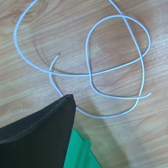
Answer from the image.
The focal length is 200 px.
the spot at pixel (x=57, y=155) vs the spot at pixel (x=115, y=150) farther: The spot at pixel (x=115, y=150)
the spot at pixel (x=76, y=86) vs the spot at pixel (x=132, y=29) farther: The spot at pixel (x=76, y=86)
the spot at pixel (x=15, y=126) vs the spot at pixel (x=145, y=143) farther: The spot at pixel (x=145, y=143)
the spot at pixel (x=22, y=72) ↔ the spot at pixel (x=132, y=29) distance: 5.6 inches
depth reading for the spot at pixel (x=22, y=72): 10.5 inches
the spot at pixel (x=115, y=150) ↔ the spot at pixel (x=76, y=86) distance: 4.3 inches
